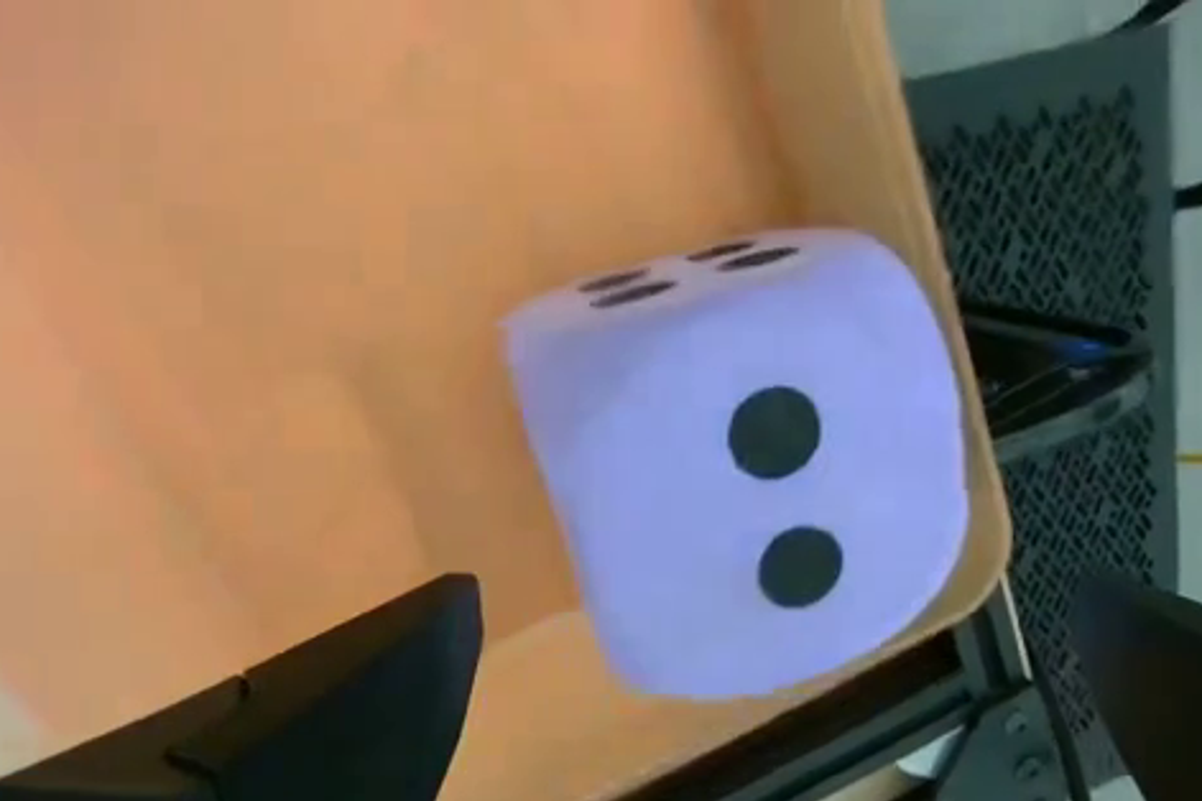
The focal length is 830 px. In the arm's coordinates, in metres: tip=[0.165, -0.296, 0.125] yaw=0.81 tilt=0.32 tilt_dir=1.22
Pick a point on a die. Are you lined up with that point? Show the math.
Die: at (733, 373)
Where the gripper would land: (696, 525)
Gap right in the picture ≈ 0.006 m
Gap up in the picture ≈ 0.026 m
Picture right, in the arm's axes = (cos(yaw), sin(yaw)) = (cos(0.81), sin(0.81)) = (0.689, 0.724)
Picture up, in the arm's axes = (-sin(yaw), cos(yaw)) = (-0.724, 0.689)
Move = gap right * picture right + gap up * picture up = 0.006 * (0.689, 0.724) + 0.026 * (-0.724, 0.689) = (-0.015, 0.022) m
Goal = tip + move = (0.165, -0.296) + (-0.015, 0.022) = (0.150, -0.274) m
Length of the move = sqrt((-0.015)^2 + 0.022^2) = 0.027 m
Lined up (within 0.02 m)? 0.027 >= 0.02, so no
